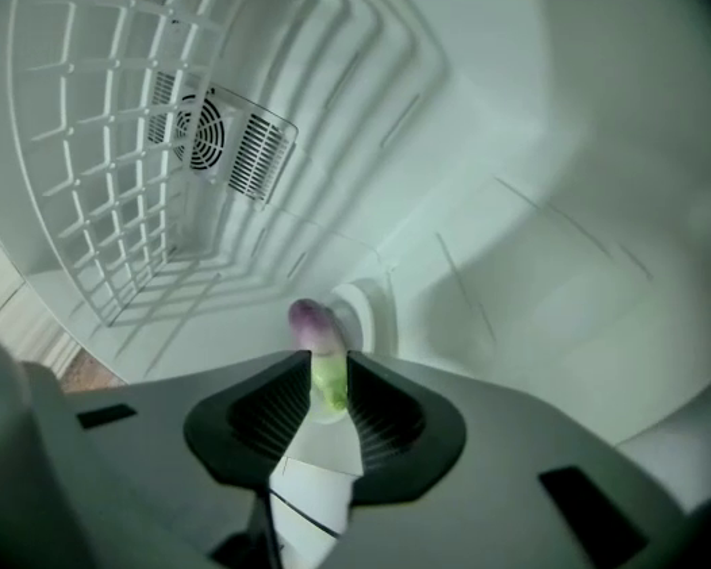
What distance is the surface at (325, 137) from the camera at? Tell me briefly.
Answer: Approximately 156 mm.
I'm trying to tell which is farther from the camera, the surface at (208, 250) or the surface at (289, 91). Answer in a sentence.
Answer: That would be the surface at (208, 250).
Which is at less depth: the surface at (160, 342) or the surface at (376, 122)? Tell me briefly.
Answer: Going with the surface at (376, 122).
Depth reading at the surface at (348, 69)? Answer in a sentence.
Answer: I'd estimate 112 mm.
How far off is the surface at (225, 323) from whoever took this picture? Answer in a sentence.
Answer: The camera is 239 mm from the surface at (225, 323).
